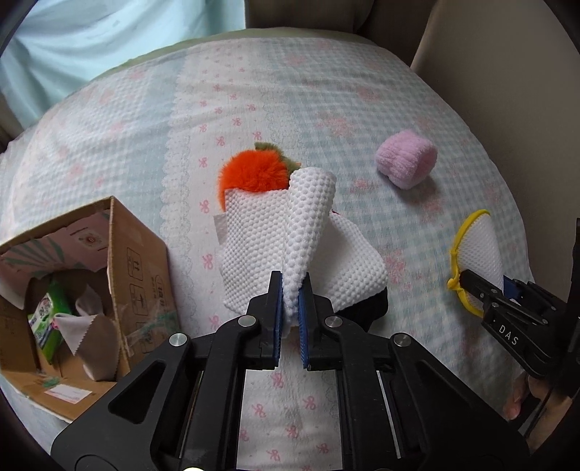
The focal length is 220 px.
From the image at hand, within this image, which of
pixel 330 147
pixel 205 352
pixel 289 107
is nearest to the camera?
pixel 205 352

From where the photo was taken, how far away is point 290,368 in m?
0.170

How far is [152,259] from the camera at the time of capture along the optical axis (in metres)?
0.166

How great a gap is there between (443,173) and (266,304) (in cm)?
31.0

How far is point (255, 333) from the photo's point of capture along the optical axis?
2.95 inches

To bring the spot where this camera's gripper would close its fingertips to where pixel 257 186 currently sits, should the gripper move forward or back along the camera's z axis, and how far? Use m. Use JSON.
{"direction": "forward", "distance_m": 0.045}

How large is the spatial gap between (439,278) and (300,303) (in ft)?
0.656

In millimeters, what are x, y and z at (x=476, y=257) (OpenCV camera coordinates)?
(174, 33, 154)

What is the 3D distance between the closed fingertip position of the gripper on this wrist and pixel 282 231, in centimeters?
3.3

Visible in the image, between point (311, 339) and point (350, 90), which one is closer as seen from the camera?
point (311, 339)

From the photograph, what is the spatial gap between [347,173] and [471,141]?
29.7 centimetres

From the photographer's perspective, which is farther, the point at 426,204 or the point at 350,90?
the point at 350,90

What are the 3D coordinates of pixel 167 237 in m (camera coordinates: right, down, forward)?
(-0.134, 0.017, 0.216)

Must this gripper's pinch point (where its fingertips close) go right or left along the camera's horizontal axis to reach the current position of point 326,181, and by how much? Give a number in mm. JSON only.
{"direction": "right", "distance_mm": 21}

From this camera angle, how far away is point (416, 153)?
20.7cm

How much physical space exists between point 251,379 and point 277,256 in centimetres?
12.6

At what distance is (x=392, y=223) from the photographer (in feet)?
0.759

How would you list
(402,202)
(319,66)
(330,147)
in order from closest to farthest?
(402,202) < (330,147) < (319,66)

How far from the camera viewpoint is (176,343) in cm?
6.3

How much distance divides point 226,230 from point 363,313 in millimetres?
129

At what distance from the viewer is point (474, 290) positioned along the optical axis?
0.482 feet

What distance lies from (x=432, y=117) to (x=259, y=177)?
35.9cm

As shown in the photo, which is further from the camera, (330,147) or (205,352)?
(330,147)

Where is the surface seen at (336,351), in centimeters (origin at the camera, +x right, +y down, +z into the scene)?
(1.6, 4.5, 6.8)

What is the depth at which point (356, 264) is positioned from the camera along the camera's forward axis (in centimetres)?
14.4

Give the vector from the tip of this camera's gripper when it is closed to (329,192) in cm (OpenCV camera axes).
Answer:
(2.3, -5.2, 0.1)

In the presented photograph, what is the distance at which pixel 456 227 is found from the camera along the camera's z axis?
0.233 meters
